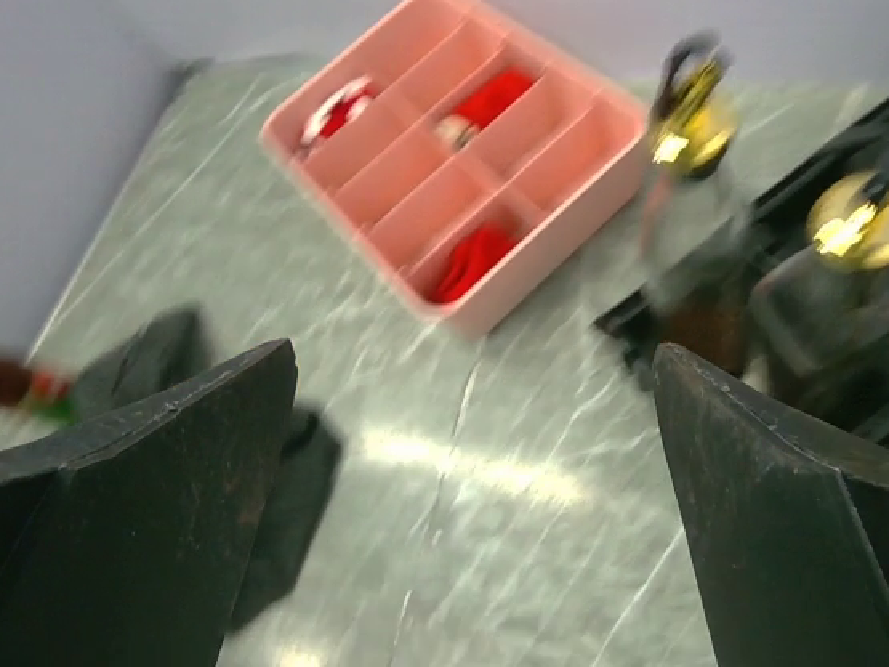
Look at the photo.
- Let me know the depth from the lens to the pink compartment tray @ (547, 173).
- Depth: 0.542 metres.
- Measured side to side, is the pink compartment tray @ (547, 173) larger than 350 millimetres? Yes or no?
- No
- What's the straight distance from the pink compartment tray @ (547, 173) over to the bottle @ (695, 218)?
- About 0.248 metres apart.
